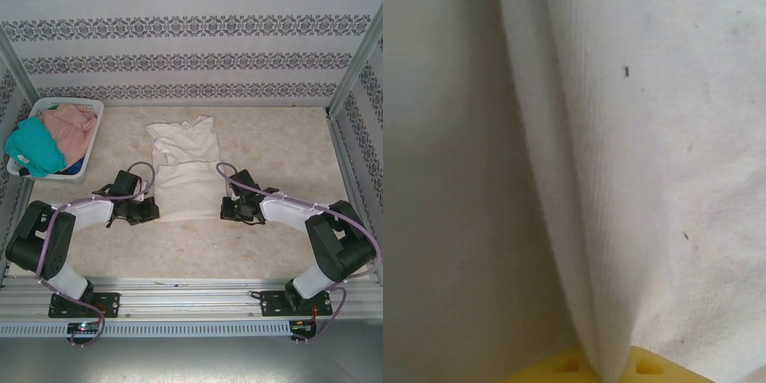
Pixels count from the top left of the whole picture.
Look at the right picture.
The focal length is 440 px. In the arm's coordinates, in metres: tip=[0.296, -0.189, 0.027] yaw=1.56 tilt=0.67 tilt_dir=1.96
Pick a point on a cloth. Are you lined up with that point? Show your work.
Cloth: pixel (622, 218)
Going straight down, the gripper lands at: (571, 342)
Offset right in the picture ≈ 0.010 m
Offset up in the picture ≈ 0.030 m
Picture right, in the arm's axes = (cos(yaw), sin(yaw)) = (cos(1.56), sin(1.56)) = (0.011, 1.000)
Picture up, in the arm's axes = (-sin(yaw), cos(yaw)) = (-1.000, 0.011)
Move = offset right × picture right + offset up × picture up = 0.010 × (0.011, 1.000) + 0.030 × (-1.000, 0.011) = (-0.030, 0.010) m
Goal = tip + move = (0.296, -0.189) + (-0.030, 0.010) = (0.266, -0.179) m
Length of the move = √((-0.030)² + 0.010²) = 0.032 m
Lined up (within 0.02 m)? 0.032 ≥ 0.02, so no
